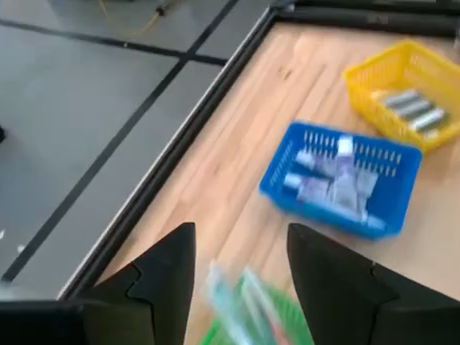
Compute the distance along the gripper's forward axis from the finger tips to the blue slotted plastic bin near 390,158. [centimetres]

Roughly 27.1 centimetres.

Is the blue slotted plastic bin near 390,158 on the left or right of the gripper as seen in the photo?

Right, as far as I can tell.

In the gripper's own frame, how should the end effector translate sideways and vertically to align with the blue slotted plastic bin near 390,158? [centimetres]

Move the gripper 19.6 centimetres to the right and 4.7 centimetres down.

